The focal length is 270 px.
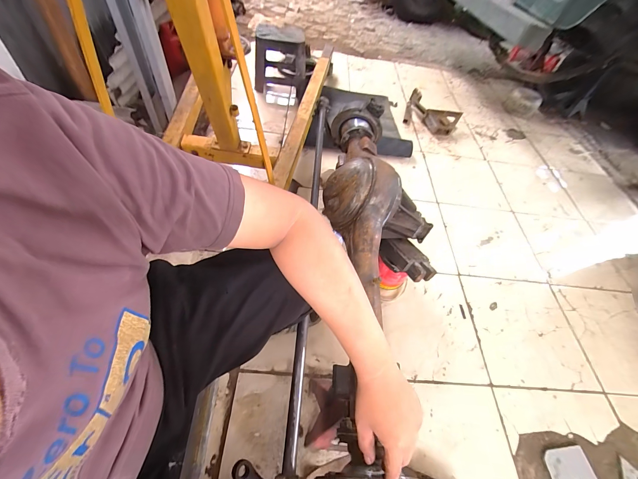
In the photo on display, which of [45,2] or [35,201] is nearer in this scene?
[35,201]

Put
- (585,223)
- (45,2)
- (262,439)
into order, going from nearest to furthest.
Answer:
(262,439) < (45,2) < (585,223)

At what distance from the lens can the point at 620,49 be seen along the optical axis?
1337 millimetres

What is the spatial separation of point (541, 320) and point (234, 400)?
42.33 inches

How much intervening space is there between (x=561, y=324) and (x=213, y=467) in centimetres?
120.5

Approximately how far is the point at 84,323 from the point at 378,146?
1.417m

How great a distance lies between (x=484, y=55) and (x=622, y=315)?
72.56 inches

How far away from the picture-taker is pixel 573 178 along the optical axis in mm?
1406

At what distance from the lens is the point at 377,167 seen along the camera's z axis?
744mm

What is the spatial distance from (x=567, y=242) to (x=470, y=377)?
0.837 metres

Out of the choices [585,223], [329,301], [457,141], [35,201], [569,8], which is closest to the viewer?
[35,201]

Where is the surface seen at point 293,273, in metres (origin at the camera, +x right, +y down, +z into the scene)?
(-0.037, 0.049, 0.381)

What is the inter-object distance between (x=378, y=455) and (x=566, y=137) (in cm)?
198.8

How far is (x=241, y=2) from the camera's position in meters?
1.892

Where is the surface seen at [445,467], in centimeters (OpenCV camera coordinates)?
(33.6, 60.6, 71.7)

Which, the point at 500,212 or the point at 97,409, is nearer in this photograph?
the point at 97,409

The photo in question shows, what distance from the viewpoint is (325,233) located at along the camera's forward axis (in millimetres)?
398

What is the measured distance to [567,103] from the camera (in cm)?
164.2

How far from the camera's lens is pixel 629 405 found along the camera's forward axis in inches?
32.43

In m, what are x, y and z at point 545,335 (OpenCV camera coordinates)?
(0.795, 0.336, 0.946)

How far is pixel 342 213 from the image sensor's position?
0.780 metres

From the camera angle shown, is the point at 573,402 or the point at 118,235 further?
the point at 573,402

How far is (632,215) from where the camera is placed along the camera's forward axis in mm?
1291
